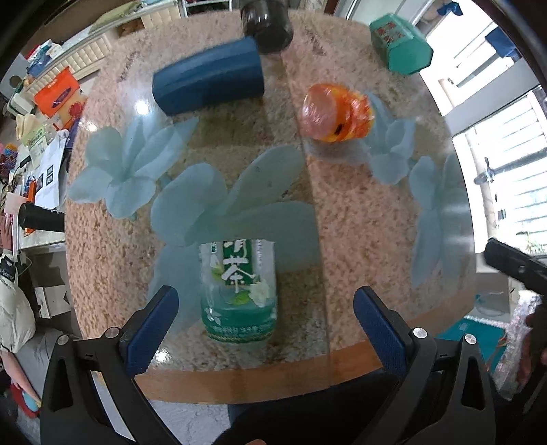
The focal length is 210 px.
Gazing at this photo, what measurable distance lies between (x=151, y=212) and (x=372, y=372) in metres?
0.33

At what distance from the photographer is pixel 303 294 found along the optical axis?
0.20 meters

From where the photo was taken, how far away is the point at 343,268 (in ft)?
0.69

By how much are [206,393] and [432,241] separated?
35.4 centimetres

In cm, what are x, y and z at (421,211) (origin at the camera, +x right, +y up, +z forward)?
(20.5, 2.1, 22.9)

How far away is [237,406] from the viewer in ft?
0.60

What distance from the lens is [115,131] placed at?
0.20m

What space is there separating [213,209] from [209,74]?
139mm

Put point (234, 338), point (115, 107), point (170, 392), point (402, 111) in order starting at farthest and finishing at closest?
point (402, 111) → point (115, 107) → point (170, 392) → point (234, 338)

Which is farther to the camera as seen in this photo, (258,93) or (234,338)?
(258,93)

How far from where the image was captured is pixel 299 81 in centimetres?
22.8

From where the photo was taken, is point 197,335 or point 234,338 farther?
point 197,335

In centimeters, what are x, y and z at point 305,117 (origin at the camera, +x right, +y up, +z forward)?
(4.1, 12.2, 20.9)

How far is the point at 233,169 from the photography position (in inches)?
8.22

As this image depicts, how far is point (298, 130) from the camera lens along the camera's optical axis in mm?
220

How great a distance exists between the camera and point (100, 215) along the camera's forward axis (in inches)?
7.43

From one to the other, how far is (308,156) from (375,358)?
0.861 feet

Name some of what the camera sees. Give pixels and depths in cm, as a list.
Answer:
- blue cup [209, 80]: 16.4 cm
- orange jar [336, 112]: 16.3 cm
- green tea bottle [239, 290]: 14.0 cm
